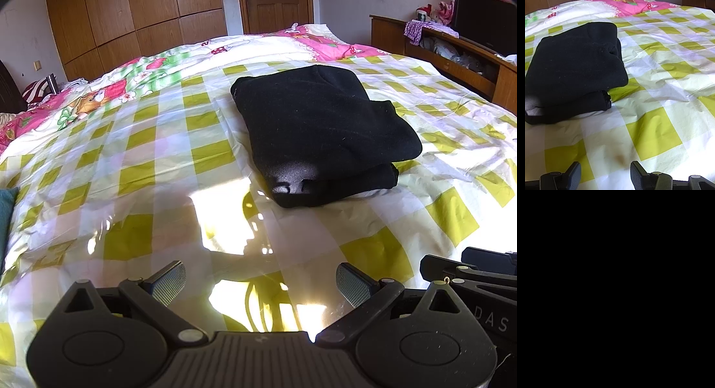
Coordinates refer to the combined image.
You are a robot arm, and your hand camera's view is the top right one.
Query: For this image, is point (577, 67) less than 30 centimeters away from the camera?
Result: yes
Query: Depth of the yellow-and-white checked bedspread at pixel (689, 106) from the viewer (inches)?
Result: 8.6 inches
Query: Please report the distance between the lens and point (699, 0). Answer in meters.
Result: 1.187 meters
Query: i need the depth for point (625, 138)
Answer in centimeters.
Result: 20.3 centimeters
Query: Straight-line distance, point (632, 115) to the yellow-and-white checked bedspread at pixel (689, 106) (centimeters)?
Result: 7.6 centimeters
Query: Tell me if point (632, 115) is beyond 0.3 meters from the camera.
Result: no
